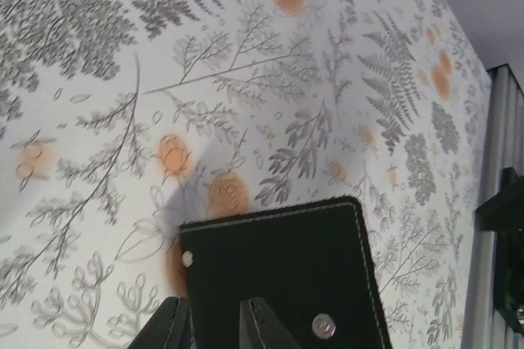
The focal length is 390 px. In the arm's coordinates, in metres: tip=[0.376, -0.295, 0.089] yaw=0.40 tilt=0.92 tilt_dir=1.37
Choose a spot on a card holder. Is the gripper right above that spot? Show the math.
Card holder: pixel (284, 255)
Where the gripper would land: (100, 307)
Gap right in the image ≈ 0.073 m
Gap up in the image ≈ 0.023 m
Image right, in the arm's axes = (cos(yaw), sin(yaw)) = (cos(0.40), sin(0.40)) = (0.921, 0.389)
Image up, in the arm's axes = (-sin(yaw), cos(yaw)) = (-0.389, 0.921)
Move = gap right * image right + gap up * image up = 0.073 * (0.921, 0.389) + 0.023 * (-0.389, 0.921) = (0.058, 0.050) m
Target = tip + move = (0.376, -0.295) + (0.058, 0.050) = (0.434, -0.245) m
Length of the move = sqrt(0.058^2 + 0.050^2) = 0.077 m
Lined up (within 0.02 m)? 0.077 >= 0.02, so no
